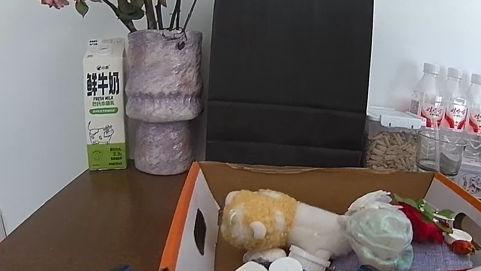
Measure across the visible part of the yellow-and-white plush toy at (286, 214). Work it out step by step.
Real size ~ 5.3 cm
Endpoints: (285, 246), (288, 195)
Size in pixels = sqrt((288 - 285)**2 + (246 - 195)**2) = 51 px
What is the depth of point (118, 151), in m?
0.59
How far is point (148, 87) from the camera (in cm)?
51.4
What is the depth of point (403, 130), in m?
0.54
